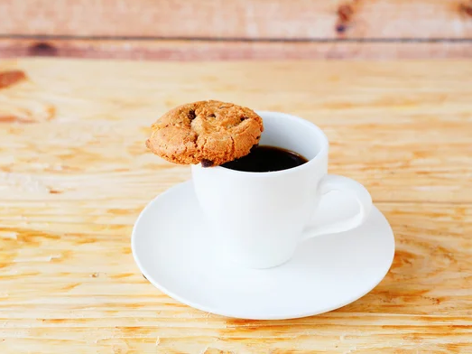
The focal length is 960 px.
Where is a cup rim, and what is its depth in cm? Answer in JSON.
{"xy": [292, 169], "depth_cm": 48.6}
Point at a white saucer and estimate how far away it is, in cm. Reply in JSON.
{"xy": [256, 290], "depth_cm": 49.1}
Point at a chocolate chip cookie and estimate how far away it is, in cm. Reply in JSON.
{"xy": [205, 133], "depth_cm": 48.9}
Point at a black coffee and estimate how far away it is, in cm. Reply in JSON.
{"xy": [266, 160], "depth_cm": 52.9}
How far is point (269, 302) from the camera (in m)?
0.48
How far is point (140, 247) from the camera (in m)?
0.52
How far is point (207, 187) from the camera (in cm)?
50.1
